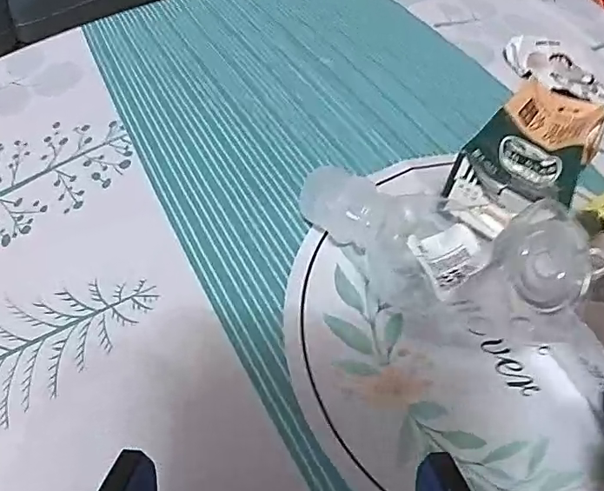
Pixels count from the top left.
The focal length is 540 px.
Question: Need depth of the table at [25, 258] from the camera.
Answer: Approximately 25.3 cm

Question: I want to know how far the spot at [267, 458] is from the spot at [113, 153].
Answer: Approximately 20.1 cm

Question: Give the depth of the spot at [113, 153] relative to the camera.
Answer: Approximately 30.2 cm

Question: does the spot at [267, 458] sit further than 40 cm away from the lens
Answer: No

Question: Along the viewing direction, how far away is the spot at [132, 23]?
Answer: Approximately 40.5 cm

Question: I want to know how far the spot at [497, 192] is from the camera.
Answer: Approximately 24.2 cm

